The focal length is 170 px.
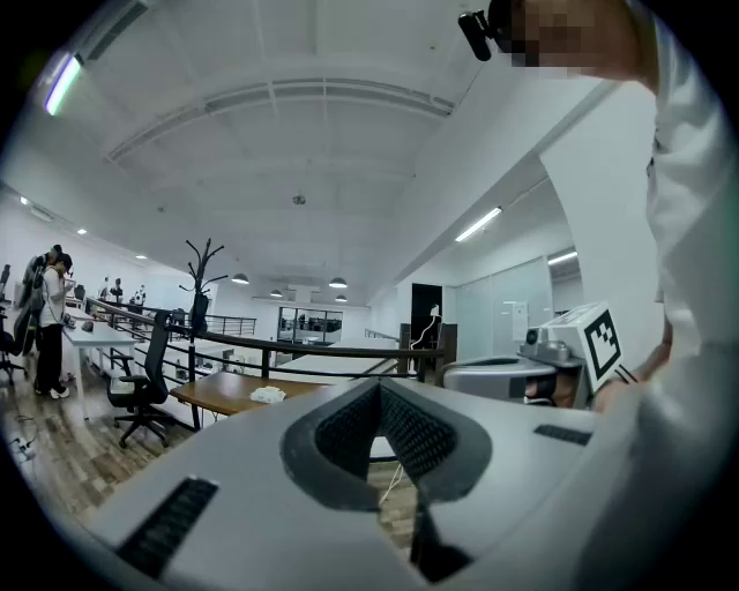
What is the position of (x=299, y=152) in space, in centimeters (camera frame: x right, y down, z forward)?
(-114.5, -221.3, 211.7)

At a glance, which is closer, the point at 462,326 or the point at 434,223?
the point at 434,223

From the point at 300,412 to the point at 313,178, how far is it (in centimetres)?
351.5

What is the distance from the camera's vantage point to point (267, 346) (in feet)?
4.350

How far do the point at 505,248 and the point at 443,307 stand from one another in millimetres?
2089

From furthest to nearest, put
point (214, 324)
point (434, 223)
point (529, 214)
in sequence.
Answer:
1. point (214, 324)
2. point (529, 214)
3. point (434, 223)

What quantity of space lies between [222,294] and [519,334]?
830.3 cm

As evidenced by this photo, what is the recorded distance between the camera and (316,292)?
6.708 m

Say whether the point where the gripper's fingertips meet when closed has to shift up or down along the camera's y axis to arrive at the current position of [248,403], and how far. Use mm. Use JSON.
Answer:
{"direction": "down", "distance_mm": 557}

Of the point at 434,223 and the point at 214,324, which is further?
the point at 214,324

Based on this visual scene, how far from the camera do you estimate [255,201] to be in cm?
305.1

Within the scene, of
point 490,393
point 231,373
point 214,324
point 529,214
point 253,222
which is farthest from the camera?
point 214,324

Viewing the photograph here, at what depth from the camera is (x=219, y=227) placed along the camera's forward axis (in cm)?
367.8

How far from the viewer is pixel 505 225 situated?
290.3 cm

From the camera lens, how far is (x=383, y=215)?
369.0 cm

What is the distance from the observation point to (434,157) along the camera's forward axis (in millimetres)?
1761

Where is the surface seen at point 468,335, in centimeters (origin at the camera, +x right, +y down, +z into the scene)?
(226.9, 94.5, 385.9)

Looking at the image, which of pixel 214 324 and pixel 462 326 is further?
pixel 214 324

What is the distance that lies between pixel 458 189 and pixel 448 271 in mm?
3451

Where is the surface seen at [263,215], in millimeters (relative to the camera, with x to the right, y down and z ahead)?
(-2620, -1931, 3527)

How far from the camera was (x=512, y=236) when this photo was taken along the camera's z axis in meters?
2.774

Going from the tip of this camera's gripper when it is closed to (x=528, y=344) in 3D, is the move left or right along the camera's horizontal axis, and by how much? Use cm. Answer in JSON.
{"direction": "right", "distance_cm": 18.0}

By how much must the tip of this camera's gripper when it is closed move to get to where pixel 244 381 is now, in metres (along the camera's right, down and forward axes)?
(-0.975, 0.584, 0.937)

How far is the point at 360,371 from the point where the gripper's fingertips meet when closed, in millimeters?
3027

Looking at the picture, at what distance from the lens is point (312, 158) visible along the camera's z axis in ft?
7.385

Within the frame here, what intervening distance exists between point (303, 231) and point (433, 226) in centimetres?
362.3

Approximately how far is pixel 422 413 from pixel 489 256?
169.15 inches
